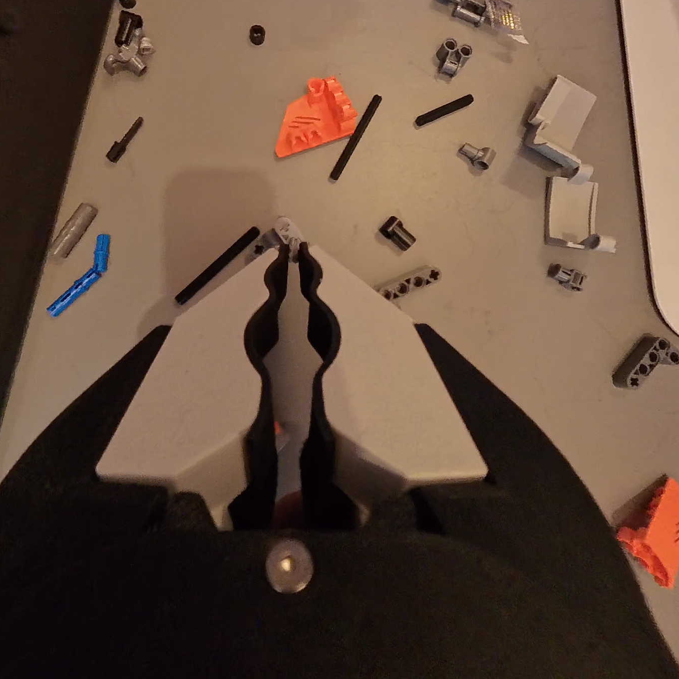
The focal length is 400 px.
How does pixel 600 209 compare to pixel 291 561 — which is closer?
pixel 291 561

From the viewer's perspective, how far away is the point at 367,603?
0.170ft

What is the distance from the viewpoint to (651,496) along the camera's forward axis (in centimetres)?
21.8

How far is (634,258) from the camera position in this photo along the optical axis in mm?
217

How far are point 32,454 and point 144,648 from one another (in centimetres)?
3.7

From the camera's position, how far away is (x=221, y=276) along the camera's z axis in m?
0.171

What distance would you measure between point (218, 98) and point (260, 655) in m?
0.195

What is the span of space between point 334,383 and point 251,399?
0.054ft

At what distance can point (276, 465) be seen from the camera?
175 millimetres

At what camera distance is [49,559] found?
0.175 feet

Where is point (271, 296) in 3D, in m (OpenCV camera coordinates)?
(-0.019, -0.012, 0.102)

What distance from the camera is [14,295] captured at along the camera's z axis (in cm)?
14.3

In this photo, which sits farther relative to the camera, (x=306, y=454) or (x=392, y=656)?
(x=306, y=454)

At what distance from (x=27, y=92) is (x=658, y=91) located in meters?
0.301

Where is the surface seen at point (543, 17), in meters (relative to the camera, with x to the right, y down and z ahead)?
(0.105, -0.171, 0.205)

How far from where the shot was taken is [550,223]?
0.203 metres

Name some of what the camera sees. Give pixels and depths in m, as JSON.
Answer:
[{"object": "blue angled pin", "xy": [76, 294], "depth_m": 0.153}, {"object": "small grey connector", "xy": [284, 230], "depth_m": 0.174}, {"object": "orange wedge panel", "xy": [313, 126], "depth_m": 0.172}, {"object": "longer black axle", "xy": [355, 137], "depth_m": 0.179}]

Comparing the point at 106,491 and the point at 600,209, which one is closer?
the point at 106,491
